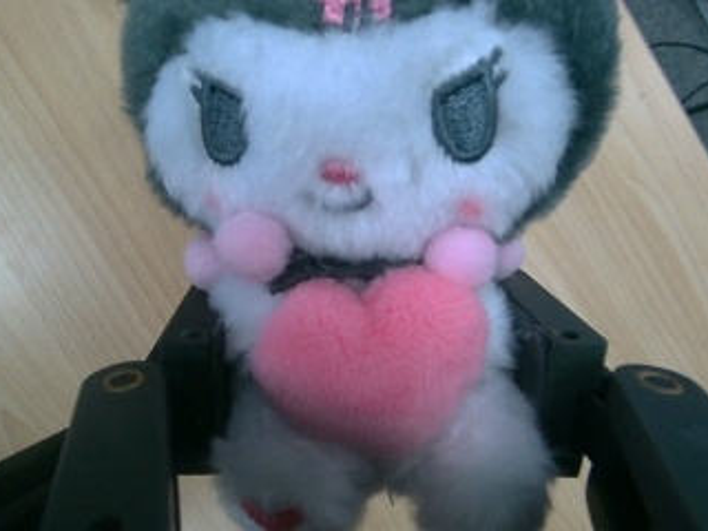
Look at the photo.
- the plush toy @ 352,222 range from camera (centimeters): 6.4
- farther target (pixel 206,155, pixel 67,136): pixel 67,136
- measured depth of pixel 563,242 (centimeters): 34.0
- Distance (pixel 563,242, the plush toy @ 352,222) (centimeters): 31.0
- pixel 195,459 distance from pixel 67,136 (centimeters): 29.7
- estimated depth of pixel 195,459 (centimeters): 7.5
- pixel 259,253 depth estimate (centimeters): 6.4
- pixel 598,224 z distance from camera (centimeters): 34.3
